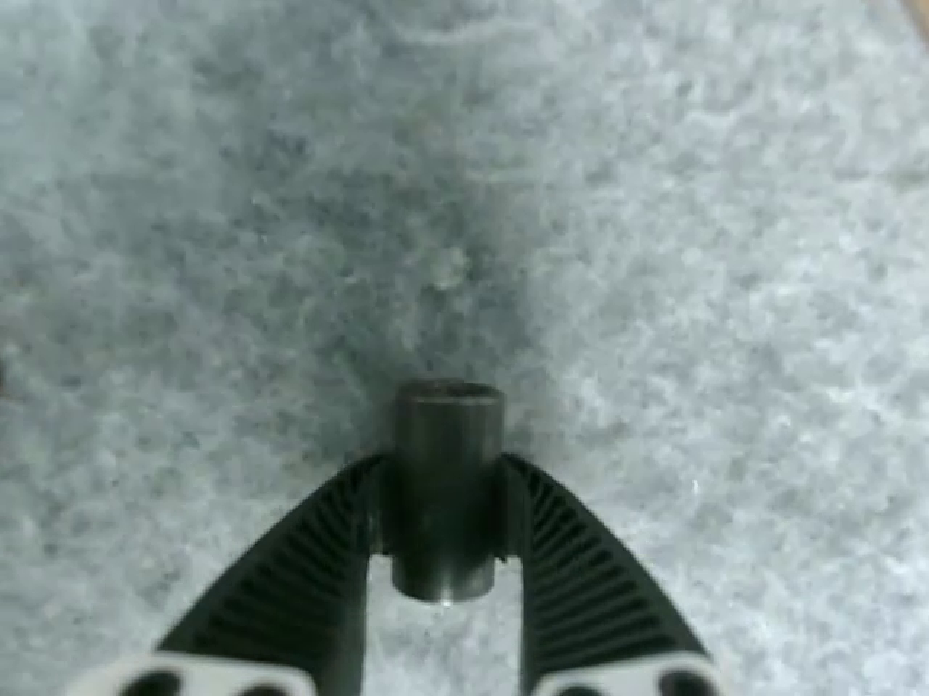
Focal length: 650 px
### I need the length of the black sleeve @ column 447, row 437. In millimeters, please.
Around 38 mm

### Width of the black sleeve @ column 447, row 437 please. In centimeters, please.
Around 2.1 cm

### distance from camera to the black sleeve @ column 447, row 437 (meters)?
Around 0.108 m

